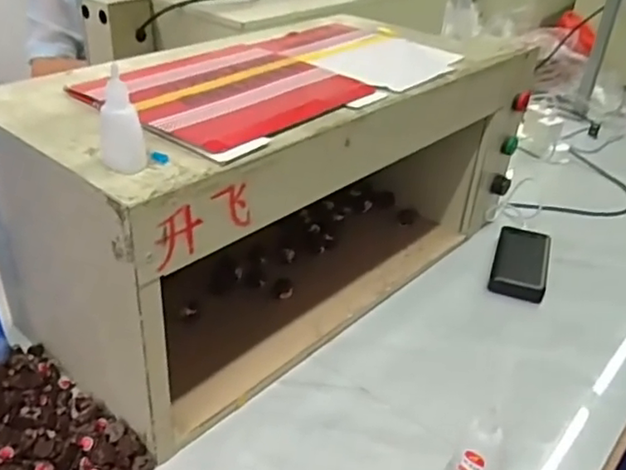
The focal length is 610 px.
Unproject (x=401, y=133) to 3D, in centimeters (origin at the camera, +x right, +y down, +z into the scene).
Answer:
(9.6, -10.9, 66.1)

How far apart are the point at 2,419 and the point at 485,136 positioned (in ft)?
2.23

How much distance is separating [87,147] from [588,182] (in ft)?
3.04

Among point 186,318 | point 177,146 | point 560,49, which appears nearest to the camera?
point 177,146

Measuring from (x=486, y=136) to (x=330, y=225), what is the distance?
25.2 cm

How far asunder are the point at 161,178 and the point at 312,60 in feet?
1.03

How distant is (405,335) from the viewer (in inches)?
28.76

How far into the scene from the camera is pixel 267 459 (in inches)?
22.68

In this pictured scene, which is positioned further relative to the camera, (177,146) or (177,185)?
(177,146)

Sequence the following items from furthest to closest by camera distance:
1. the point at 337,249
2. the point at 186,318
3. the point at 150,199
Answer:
the point at 337,249
the point at 186,318
the point at 150,199

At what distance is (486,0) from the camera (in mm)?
1662

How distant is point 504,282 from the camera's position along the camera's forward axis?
81.7cm

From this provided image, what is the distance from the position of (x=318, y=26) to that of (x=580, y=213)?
51.7 centimetres

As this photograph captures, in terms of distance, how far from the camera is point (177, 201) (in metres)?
0.45

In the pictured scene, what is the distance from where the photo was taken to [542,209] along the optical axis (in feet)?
3.18

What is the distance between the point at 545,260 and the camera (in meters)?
0.86

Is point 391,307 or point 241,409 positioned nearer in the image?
point 241,409

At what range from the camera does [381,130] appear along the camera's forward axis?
621 millimetres

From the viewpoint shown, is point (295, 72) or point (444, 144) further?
point (444, 144)

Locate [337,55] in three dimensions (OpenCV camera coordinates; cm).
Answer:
(2.8, -21.0, 71.6)

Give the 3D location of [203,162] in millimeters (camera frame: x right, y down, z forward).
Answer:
(-87, -57, 479)

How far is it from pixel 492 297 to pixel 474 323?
0.07m

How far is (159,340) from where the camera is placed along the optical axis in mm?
496
